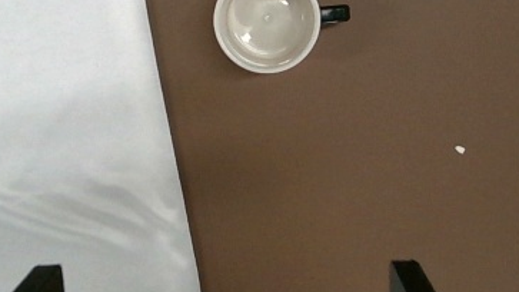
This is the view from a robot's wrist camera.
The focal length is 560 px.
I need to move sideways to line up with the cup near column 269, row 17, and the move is 1.9 cm to the right.
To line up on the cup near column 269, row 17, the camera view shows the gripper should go up.
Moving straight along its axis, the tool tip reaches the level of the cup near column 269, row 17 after 42.0 cm.
